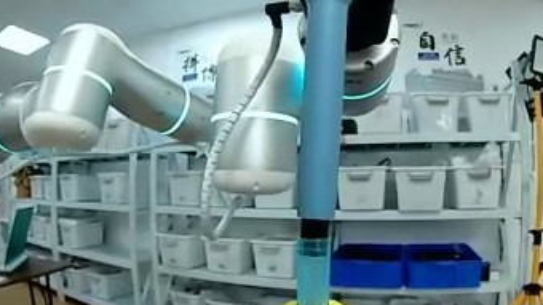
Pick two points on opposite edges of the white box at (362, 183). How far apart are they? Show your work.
True size ≈ 23.3 cm
Edges: (362, 166), (362, 209)
Size in the image = 209 − 166 = 43 px
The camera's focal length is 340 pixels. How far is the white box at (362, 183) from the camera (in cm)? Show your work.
Distance from the camera = focal length × true size ÷ size in the image = 340 × 23.3 ÷ 43 = 184.2 cm
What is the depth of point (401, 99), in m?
1.78
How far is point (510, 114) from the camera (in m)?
1.66
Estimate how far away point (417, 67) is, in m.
2.30
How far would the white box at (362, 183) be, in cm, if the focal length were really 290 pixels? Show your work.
Distance from the camera = focal length × true size ÷ size in the image = 290 × 23.3 ÷ 43 = 157.1 cm
